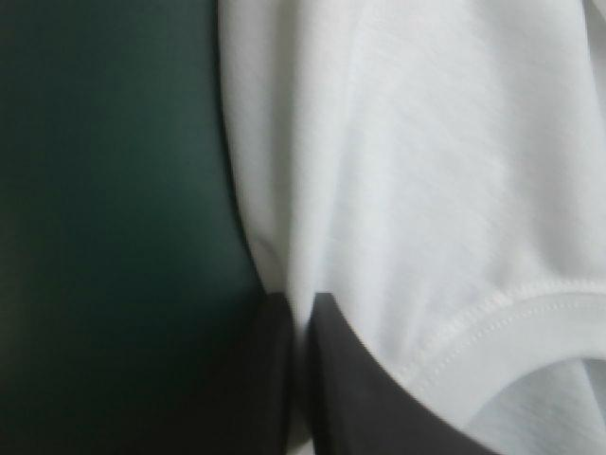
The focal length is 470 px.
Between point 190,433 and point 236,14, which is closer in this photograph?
point 190,433

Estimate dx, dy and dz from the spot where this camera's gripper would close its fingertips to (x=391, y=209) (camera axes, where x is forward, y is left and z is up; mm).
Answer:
(10, -24, 30)

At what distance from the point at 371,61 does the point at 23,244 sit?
0.098m

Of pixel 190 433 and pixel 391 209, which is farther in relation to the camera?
pixel 391 209

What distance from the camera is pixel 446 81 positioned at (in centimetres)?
13.9

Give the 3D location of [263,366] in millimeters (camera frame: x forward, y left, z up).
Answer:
(82, 6, -28)

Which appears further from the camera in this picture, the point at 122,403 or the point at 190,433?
the point at 122,403

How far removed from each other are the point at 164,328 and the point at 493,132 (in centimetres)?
10.9

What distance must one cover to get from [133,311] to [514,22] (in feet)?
0.446

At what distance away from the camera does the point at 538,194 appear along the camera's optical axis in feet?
0.469

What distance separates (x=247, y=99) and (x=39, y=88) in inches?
1.86

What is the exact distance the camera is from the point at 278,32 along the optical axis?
11.9 centimetres

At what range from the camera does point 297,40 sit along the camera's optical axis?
4.66 inches

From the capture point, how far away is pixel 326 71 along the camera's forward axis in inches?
4.72

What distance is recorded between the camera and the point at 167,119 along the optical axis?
0.376 ft

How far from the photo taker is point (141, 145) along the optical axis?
0.370 ft

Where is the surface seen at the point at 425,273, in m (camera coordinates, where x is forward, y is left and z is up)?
(0.132, -0.035, -0.019)

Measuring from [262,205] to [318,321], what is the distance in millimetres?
33

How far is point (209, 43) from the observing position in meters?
0.119

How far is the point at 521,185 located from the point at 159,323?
110 mm

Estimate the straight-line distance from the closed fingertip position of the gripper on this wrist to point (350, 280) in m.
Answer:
0.017

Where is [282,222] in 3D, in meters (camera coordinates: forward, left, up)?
(0.118, 0.004, -0.005)

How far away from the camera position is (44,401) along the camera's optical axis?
10.6 centimetres

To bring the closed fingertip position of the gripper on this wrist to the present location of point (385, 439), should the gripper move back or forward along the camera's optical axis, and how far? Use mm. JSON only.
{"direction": "back", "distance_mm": 59}

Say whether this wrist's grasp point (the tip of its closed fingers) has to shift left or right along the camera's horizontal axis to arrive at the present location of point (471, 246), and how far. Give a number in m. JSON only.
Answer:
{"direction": "right", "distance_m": 0.048}
